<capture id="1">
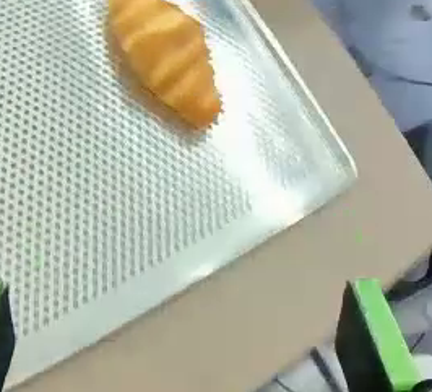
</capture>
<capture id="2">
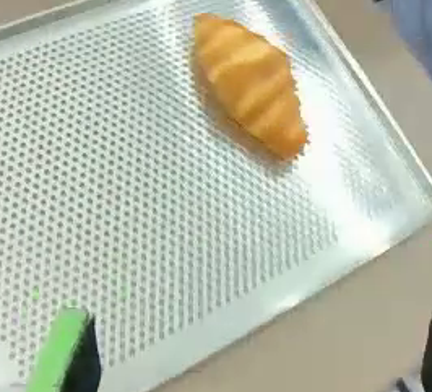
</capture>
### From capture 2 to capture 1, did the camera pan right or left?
right

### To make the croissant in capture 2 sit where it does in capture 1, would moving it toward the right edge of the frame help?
no

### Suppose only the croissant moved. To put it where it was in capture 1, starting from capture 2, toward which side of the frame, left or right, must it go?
left

